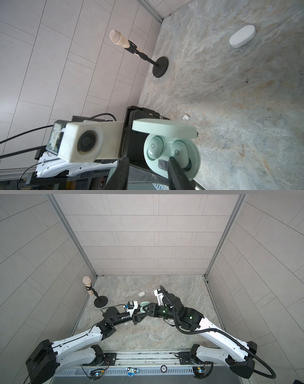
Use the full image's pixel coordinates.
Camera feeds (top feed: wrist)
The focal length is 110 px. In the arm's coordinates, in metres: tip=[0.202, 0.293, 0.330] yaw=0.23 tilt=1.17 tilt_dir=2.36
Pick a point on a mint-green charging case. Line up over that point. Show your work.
Mint-green charging case: at (195, 156)
Where the gripper would land: (150, 161)
Gap right in the picture: about 0.033 m
Gap up in the picture: about 0.005 m
Picture right, in the arm's axes = (cos(yaw), sin(yaw)) = (cos(0.23), sin(0.23)) = (0.974, 0.228)
Picture up, in the arm's axes = (-sin(yaw), cos(yaw)) = (-0.228, 0.974)
Move = gap right * picture right + gap up * picture up = 0.033 * (0.974, 0.228) + 0.005 * (-0.228, 0.974) = (0.031, 0.012) m
Goal = tip + move = (0.202, 0.293) + (0.031, 0.012) = (0.233, 0.305) m
Length of the move = sqrt(0.031^2 + 0.012^2) = 0.033 m
Lined up before moving (within 0.02 m)? 0.033 >= 0.02, so no
